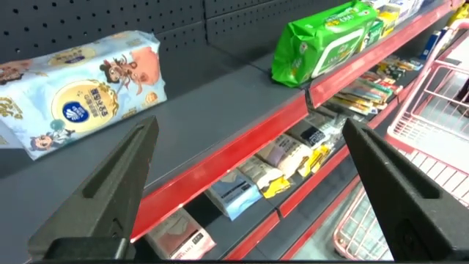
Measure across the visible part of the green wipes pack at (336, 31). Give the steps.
True size ~ 22.4 cm
Opposite edges: (271, 66), (377, 11)
Size in pixels = sqrt((377 - 271)**2 + (66 - 11)**2) = 119 px
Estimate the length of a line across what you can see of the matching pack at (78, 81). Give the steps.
True size ~ 12.2 cm
Opposite edges: (70, 48), (92, 132)
Size in pixels = sqrt((92 - 70)**2 + (132 - 48)**2) = 87 px
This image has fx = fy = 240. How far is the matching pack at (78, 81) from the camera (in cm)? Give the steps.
Depth = focal length * true size / size in pixels = 240 * 12.2 / 87 = 33.7 cm
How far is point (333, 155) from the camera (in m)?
0.867
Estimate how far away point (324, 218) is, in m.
1.117
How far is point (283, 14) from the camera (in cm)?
77.3
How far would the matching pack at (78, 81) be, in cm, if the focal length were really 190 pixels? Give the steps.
Depth = focal length * true size / size in pixels = 190 * 12.2 / 87 = 26.6 cm
